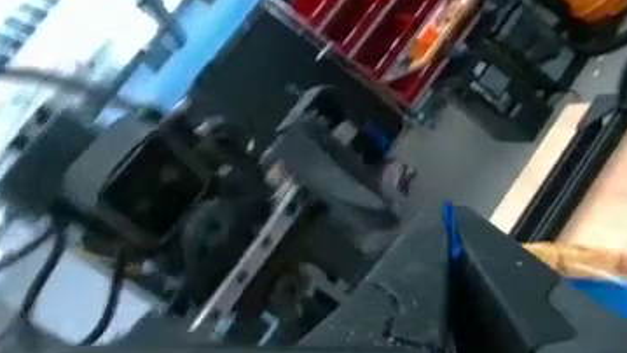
Operator: What is the depth value of the point at x=6, y=289? Tell me briefly.
Robot: 4.61 m from the camera.
Operator: What is the depth value of the point at x=540, y=46? Tell me briefly.
Robot: 2.85 m from the camera.
Operator: What is the depth value of the point at x=544, y=186? Tell me briefly.
Robot: 0.73 m from the camera.
